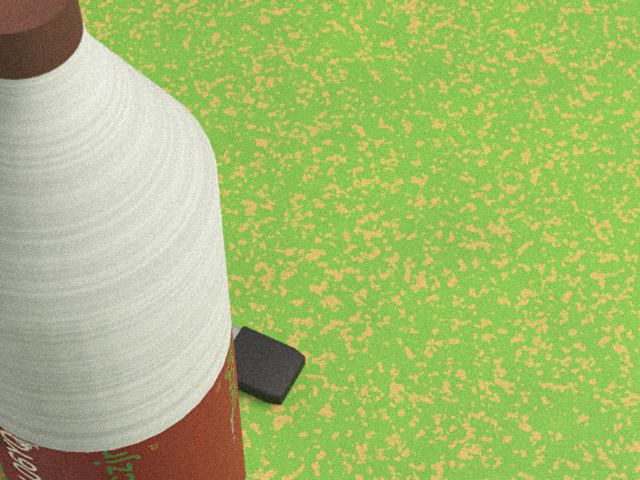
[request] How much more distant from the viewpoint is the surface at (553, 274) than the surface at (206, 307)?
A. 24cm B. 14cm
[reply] A.
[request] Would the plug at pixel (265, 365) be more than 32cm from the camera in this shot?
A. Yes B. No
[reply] A.
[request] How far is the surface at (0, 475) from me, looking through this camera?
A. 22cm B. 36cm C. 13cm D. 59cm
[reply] D.
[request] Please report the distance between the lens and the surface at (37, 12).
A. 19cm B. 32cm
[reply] B.
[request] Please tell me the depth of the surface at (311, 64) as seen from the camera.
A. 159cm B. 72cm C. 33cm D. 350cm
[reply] B.
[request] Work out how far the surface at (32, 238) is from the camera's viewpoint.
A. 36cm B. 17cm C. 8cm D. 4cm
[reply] A.
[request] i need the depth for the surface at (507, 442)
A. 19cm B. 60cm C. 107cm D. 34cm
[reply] B.
